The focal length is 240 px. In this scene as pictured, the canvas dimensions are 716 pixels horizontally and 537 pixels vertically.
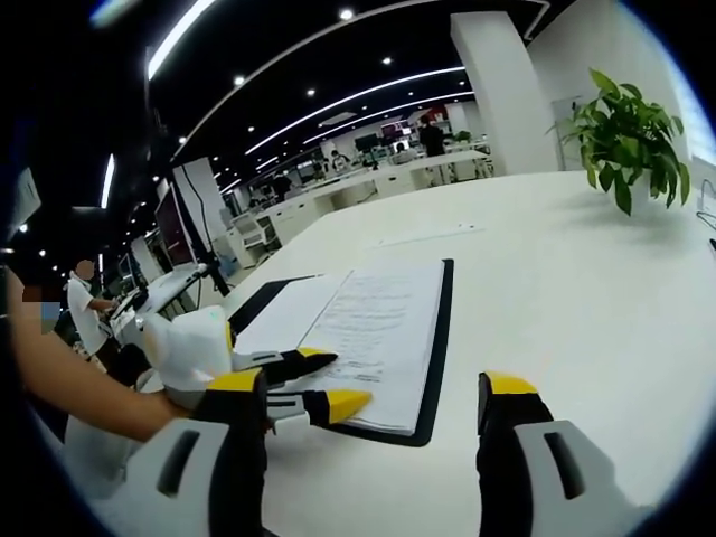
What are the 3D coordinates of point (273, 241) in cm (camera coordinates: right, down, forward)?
(-135.3, -48.6, 320.5)

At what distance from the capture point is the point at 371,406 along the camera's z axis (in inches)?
7.75

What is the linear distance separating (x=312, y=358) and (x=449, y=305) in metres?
0.185

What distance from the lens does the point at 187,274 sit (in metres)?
0.505

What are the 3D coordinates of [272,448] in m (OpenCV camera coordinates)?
(-0.100, 0.182, 0.184)

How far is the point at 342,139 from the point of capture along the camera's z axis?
5666 millimetres

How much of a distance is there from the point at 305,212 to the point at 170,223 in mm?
2209

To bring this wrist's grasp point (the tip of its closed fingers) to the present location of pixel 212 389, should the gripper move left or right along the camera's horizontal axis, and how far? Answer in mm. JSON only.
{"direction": "left", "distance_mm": 67}

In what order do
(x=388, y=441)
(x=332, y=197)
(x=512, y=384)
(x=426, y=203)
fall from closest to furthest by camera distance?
(x=512, y=384), (x=388, y=441), (x=426, y=203), (x=332, y=197)

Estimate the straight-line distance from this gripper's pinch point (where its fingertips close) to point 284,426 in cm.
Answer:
9.8

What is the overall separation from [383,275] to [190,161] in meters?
5.314

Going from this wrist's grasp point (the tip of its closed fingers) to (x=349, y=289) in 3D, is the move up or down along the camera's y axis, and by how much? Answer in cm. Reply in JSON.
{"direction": "up", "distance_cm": 3.7}

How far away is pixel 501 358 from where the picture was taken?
7.93 inches

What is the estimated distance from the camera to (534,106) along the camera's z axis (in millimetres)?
1591

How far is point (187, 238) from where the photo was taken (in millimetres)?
476

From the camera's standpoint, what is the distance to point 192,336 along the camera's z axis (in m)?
0.134

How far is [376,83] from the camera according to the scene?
12.324 ft

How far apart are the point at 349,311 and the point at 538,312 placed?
0.264 metres

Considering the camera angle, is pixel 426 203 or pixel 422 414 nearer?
pixel 422 414

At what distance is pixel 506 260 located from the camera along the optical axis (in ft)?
1.127

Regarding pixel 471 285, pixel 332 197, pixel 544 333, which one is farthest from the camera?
pixel 332 197

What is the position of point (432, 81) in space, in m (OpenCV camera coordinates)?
(1.720, -5.120, 4.514)

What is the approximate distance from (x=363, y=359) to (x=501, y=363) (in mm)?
151

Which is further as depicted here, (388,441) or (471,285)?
(471,285)

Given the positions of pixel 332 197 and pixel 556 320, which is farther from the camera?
pixel 332 197

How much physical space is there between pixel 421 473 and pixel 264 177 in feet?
20.380

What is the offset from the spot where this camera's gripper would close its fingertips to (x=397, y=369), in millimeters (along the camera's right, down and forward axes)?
(27, 36, 102)
